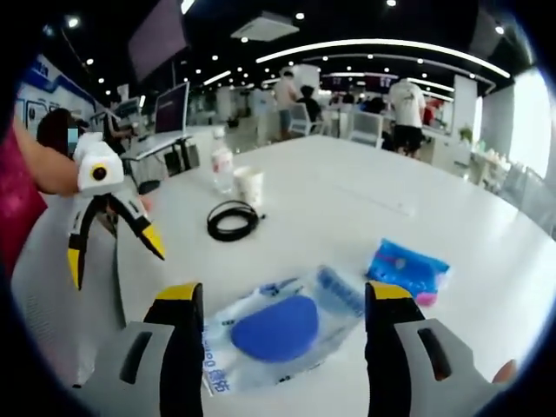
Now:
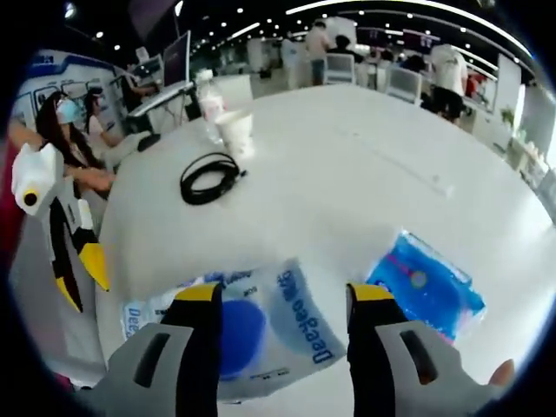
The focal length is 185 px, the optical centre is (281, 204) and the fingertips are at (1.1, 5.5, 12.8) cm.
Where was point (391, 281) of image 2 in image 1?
[383, 267]
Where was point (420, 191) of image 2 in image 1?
[390, 215]
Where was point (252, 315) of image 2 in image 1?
[304, 304]
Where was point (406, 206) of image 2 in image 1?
[382, 225]
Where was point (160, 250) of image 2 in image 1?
[205, 277]
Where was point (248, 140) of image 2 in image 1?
[259, 191]
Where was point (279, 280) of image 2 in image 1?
[318, 277]
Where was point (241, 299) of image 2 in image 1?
[293, 295]
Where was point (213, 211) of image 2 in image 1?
[245, 245]
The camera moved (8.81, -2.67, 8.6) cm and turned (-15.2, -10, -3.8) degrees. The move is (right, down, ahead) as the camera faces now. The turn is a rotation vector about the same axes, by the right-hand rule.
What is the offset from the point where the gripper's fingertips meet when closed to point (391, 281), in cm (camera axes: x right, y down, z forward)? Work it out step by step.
Match in image 1: (383, 267)
Lens distortion: significant, but it mostly cancels in the depth
Without the rotation = (383, 267) rotated by (15.2, 10, 3.8) degrees = (419, 228)
Parallax in y = 228 − 281 = -53 px
Pixels from centre = 228 − 204 = 24 px
Depth = (focal length × move down − pixels from centre × move ahead) / parallax = (185 × (-2.67) − 24 × 8.6) / (-53) = (-493.95 − 206.4) / (-53) = -700.35 / (-53) = 13.2 cm
Right of the camera ≈ 9.7 cm
Down from the camera ≈ 6.8 cm
From the fingertips = (right, down, depth) − fingertips = (9.7, 6.8, 13.2) − (1.1, 5.5, 12.8) = (8.6, 1.3, 0.4) cm
Would the fingertips close on that exact spot? no
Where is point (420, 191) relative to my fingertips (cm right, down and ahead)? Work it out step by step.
Match in image 1: (390, 215)
Lens distortion: too large to triangulate
Depth by eye ≈ 23.2 cm
Right of the camera ≈ 21.8 cm
Down from the camera ≈ -2.1 cm
From the fingertips = (right, down, depth) − fingertips = (21.8, -2.1, 23.2) − (1.1, 5.5, 12.8) = (20.7, -7.6, 10.4) cm
Would the fingertips close on that exact spot? no
